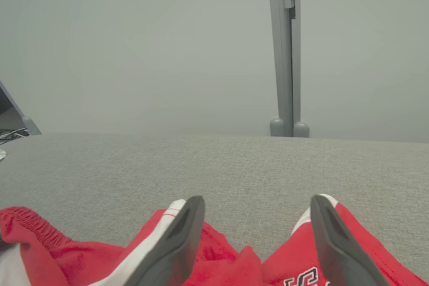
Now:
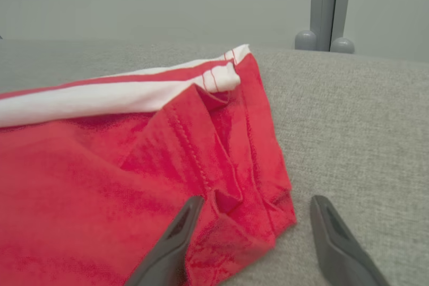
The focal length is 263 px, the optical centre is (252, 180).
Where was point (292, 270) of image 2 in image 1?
[274, 214]
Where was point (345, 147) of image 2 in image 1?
[292, 177]
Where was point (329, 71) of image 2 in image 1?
[286, 148]
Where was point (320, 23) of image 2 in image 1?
[285, 113]
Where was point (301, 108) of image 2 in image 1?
[274, 164]
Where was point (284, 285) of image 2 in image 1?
[272, 218]
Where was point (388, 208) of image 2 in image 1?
[306, 195]
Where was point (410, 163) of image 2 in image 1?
[315, 181]
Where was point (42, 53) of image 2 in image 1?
[126, 144]
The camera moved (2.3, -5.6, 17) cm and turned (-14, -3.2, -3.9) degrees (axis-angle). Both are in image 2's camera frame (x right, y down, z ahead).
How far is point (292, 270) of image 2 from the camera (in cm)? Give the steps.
Match in image 1: (274, 214)
Lens distortion: small
Corrected for the turn = (274, 214) rotated by (14, 3.2, 3.9) degrees = (289, 151)
Shift in y = 151 - 270 = -119 px
Pixels from centre = 151 - 180 = -29 px
Depth = (focal length × move down - pixels from centre × move ahead) / shift = (263 × (-5.6) - (-29) × 17) / (-119) = (-1472.8 - (-493)) / (-119) = -979.8 / (-119) = 8.2 cm
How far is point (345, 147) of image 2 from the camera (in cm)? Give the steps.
Match in image 1: (292, 177)
Lens distortion: small
Corrected for the turn = (292, 177) rotated by (14, 3.2, 3.9) degrees = (311, 114)
Shift in x = 311 - 345 = -34 px
Pixels from centre = 311 - 252 = 59 px
Depth = (focal length × move right - pixels from centre × move ahead) / shift = (263 × 2.3 - 59 × 17) / (-34) = (604.9 - 1003) / (-34) = -398.1 / (-34) = 11.7 cm
